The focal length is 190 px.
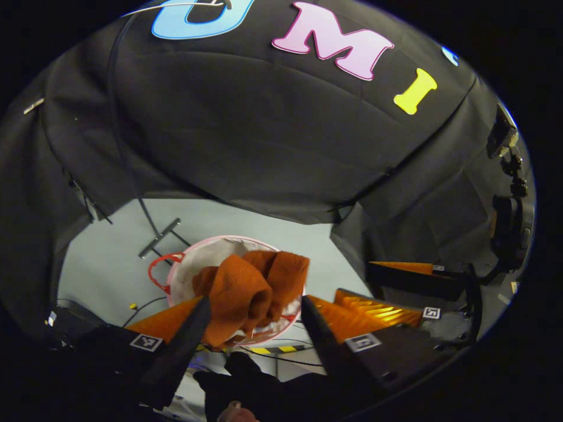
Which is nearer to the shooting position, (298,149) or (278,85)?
(278,85)

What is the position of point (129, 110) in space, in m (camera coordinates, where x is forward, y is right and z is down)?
(0.390, -0.496, -0.403)

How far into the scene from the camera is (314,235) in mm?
1141

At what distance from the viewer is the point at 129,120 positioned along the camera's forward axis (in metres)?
0.426

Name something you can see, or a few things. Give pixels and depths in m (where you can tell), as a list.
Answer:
- pale floor [114,258]: 0.678 m
- orange garment [247,293]
- laundry hamper [209,252]

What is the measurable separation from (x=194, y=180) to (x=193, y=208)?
240mm

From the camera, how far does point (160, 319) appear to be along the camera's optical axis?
81 mm

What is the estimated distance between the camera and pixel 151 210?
861 mm

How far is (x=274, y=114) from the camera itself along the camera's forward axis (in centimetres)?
54.2

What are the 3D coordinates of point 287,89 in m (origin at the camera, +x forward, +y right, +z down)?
(0.462, 0.033, -0.418)

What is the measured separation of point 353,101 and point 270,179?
0.527 meters

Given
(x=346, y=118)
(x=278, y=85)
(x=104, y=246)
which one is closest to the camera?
(x=278, y=85)

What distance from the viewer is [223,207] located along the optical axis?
3.355ft

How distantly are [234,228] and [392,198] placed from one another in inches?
32.15

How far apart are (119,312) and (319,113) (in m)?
1.301

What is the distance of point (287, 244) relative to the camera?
1044 millimetres

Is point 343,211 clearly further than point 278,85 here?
Yes

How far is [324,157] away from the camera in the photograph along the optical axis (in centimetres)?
73.4
